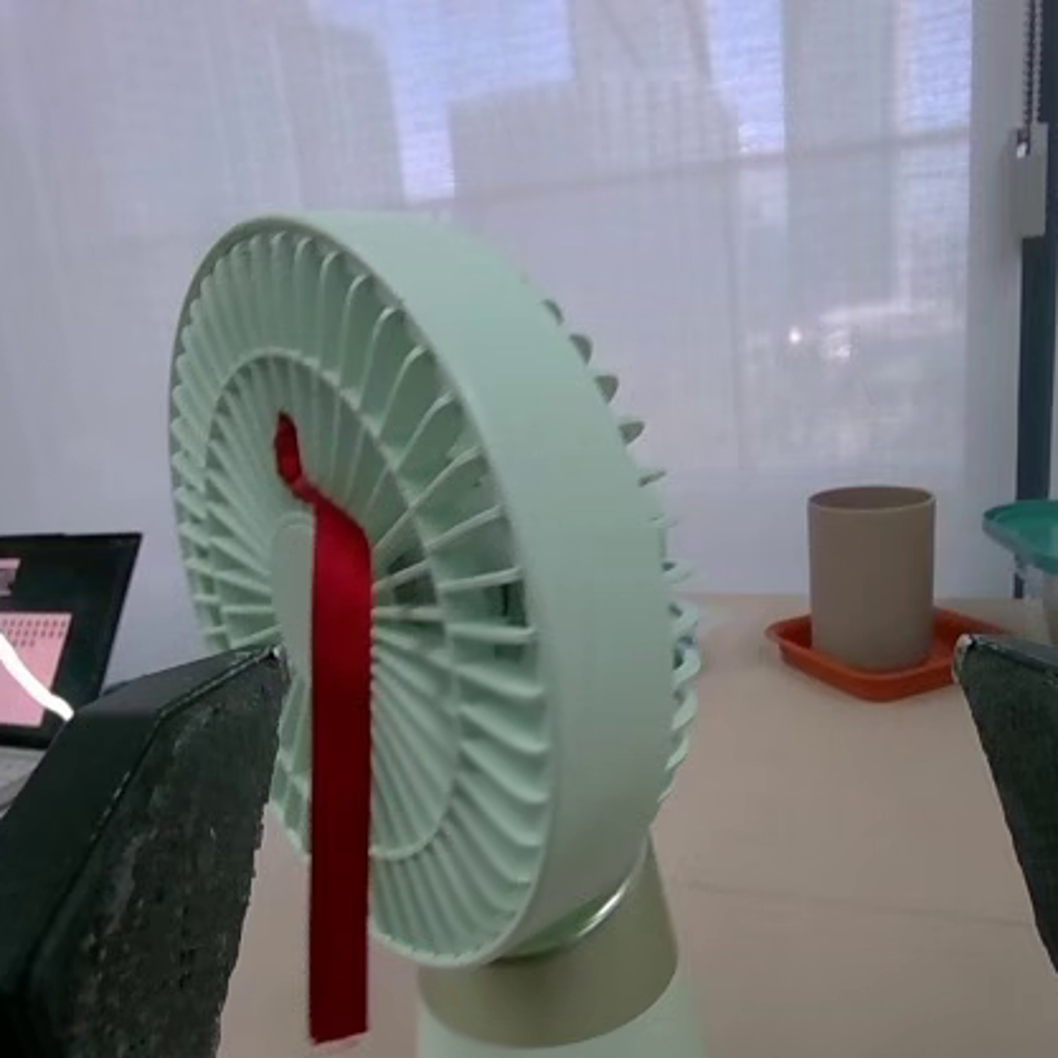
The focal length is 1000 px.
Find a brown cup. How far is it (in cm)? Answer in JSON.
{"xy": [871, 534], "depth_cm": 54.4}
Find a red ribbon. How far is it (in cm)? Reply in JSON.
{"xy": [341, 559], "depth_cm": 16.5}
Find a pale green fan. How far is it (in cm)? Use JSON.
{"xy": [442, 399], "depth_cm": 13.9}
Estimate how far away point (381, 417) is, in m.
0.152
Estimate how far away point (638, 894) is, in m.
0.215
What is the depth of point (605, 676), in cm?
14.3
